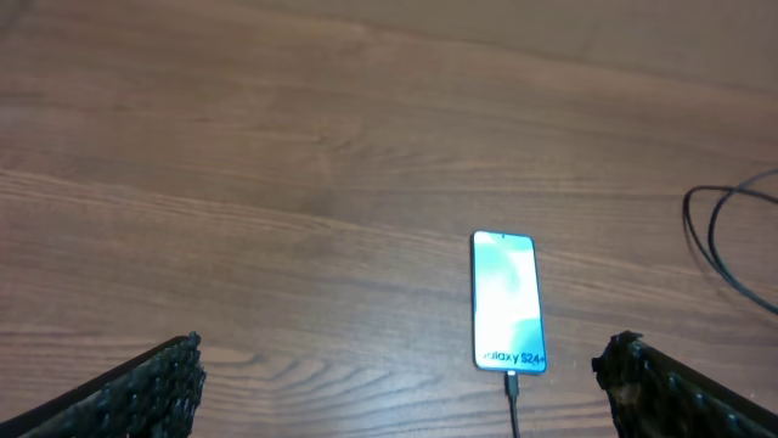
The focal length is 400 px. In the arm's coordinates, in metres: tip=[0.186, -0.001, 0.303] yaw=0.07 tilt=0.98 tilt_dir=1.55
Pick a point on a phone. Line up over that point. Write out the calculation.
Phone: at (508, 340)
Spot straight below the gripper: (341, 421)
Gap right in the image ≈ 0.170 m
Gap up in the image ≈ 0.078 m
Image right, in the arm's axes = (cos(yaw), sin(yaw)) = (cos(0.07), sin(0.07)) = (0.998, 0.070)
Image up, in the arm's axes = (-sin(yaw), cos(yaw)) = (-0.070, 0.998)
Move = gap right × image right + gap up × image up = 0.170 × (0.998, 0.070) + 0.078 × (-0.070, 0.998) = (0.164, 0.090) m
New position = tip + move = (0.186, -0.001) + (0.164, 0.090) = (0.350, 0.089) m
Distance to move = √(0.164² + 0.090²) = 0.187 m
Lined up to begin with (within 0.02 m)? 0.187 ≥ 0.02, so no
